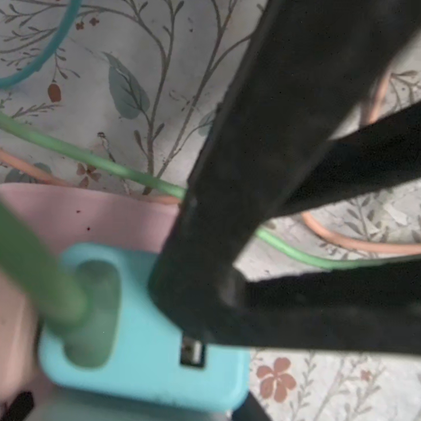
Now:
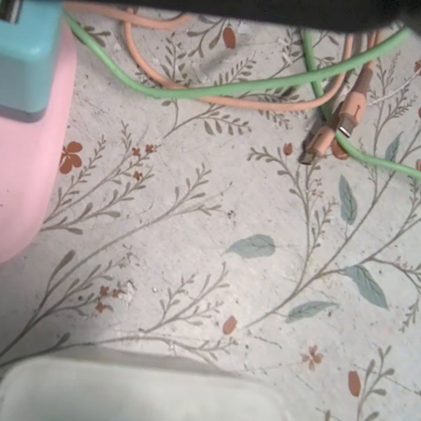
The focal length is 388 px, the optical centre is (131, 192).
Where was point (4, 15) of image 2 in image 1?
moved
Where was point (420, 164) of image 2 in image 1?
out of view
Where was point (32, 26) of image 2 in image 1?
moved
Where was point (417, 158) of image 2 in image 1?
out of view
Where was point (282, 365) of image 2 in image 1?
out of view
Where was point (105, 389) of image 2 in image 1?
moved
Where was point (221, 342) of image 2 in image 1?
out of view
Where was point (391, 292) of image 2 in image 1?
out of view
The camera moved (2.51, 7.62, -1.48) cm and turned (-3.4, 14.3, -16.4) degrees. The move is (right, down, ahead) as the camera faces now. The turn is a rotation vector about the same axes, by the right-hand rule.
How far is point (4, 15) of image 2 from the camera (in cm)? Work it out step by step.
Match in image 1: it moved, so can't triangulate
Estimated depth ≈ 8.8 cm
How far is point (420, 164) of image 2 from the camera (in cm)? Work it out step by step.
Match in image 1: out of view, so can't triangulate
Estimated depth ≈ 21.9 cm
